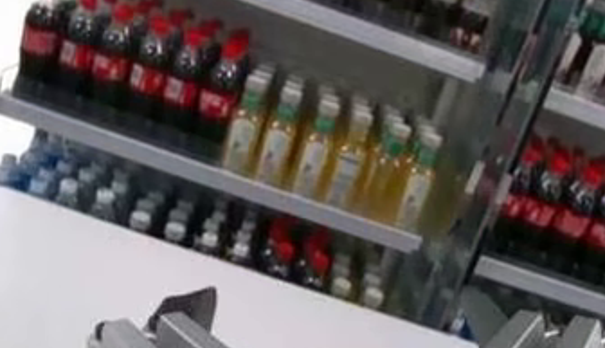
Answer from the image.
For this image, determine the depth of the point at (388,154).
1173 millimeters
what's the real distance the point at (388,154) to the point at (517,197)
273 millimeters
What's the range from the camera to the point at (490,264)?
1187 millimeters
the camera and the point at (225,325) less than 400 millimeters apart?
no
